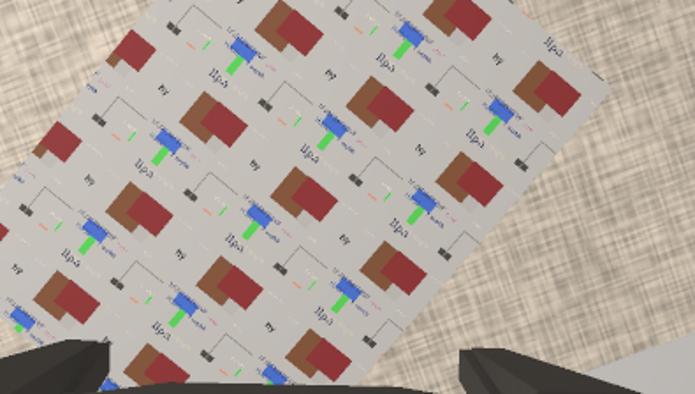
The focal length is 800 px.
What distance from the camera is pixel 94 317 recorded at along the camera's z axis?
0.418 metres

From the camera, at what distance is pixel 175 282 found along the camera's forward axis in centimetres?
41.9

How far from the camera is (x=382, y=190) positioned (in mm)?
422

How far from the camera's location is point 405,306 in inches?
16.99

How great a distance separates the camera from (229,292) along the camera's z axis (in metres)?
0.422

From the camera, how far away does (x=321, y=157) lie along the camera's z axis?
0.417m

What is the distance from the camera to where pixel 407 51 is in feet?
1.358

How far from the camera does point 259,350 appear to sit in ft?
1.404

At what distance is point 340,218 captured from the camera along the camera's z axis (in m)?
0.422
